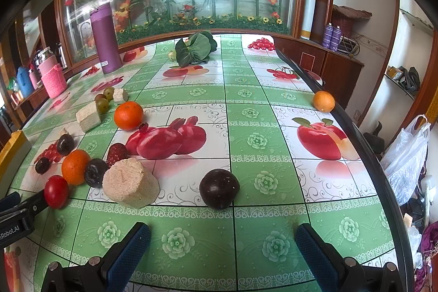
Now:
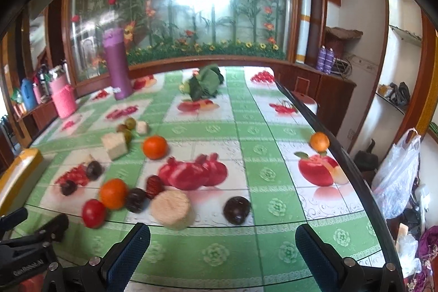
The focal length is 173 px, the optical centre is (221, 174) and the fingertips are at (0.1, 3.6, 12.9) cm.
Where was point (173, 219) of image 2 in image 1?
[124, 195]
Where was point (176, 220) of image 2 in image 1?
[127, 195]
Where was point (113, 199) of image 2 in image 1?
[73, 174]
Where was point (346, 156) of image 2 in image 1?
[355, 128]
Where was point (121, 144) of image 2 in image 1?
[94, 113]
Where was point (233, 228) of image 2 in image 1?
[203, 209]
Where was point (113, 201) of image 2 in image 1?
[73, 175]
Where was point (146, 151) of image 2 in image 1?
[117, 118]
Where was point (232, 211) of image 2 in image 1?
[207, 186]
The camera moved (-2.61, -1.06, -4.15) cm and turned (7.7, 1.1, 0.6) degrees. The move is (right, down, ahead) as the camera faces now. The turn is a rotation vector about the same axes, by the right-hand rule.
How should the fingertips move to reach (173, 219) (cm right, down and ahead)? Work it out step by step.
In image 1: (124, 195)
Lens distortion: too large to triangulate
Depth: about 13.8 cm
Right of the camera: about -4.0 cm
Down from the camera: about 3.8 cm
From the fingertips = (right, down, depth) - fingertips = (-4.0, 3.8, 13.8) - (0.1, 3.6, 12.9) = (-4.1, 0.2, 0.9) cm
Is that point where the fingertips would close? maybe
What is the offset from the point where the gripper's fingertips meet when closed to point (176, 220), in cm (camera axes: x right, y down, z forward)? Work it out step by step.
In image 1: (127, 195)
Lens distortion: too large to triangulate
Depth: about 13.8 cm
Right of the camera: about -3.8 cm
Down from the camera: about 3.8 cm
From the fingertips = (right, down, depth) - fingertips = (-3.8, 3.8, 13.8) - (0.1, 3.6, 12.9) = (-3.9, 0.2, 0.9) cm
Is that point where the fingertips would close? maybe
